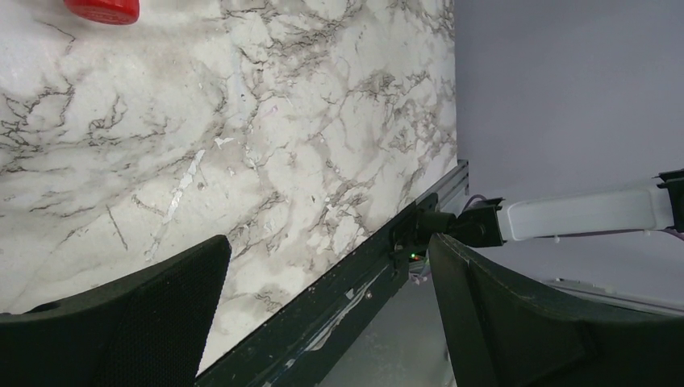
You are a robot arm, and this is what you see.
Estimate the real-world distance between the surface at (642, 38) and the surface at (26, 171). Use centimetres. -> 84.2cm
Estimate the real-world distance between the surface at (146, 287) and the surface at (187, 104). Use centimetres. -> 19.8cm
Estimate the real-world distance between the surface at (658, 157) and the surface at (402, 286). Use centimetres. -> 53.4cm
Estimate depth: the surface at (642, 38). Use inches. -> 23.6in
